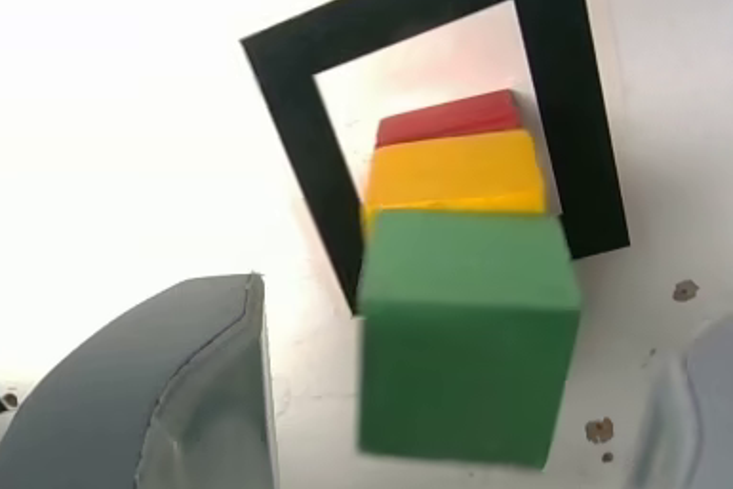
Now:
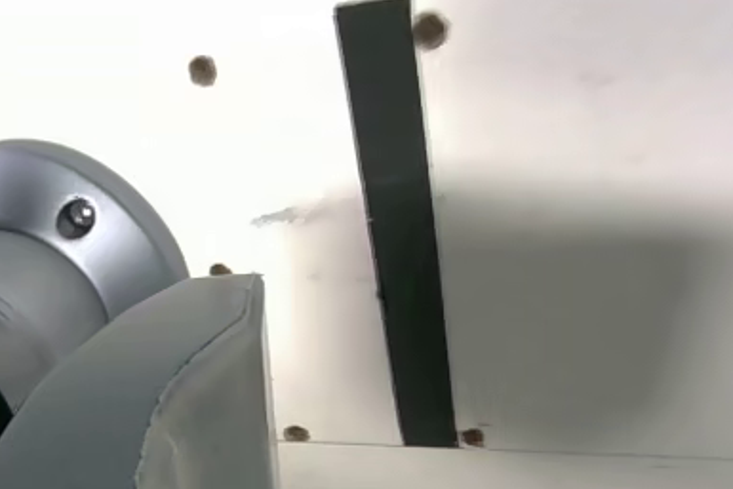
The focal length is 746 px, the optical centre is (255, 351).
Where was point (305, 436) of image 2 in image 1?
out of view
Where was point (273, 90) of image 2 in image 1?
out of view
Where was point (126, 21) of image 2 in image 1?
out of view
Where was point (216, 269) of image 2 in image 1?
out of view
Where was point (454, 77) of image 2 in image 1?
out of view
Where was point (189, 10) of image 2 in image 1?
out of view
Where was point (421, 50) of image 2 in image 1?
out of view
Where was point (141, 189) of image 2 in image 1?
out of view
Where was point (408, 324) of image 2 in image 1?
out of view
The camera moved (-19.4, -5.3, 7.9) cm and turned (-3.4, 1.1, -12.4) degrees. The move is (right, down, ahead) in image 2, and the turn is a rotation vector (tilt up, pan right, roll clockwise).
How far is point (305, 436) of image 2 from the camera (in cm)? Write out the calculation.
In image 1: out of view, so can't triangulate
Estimated depth ~ 28.4 cm
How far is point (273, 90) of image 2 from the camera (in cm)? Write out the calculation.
In image 1: out of view, so can't triangulate
Estimated depth ~ 21.1 cm
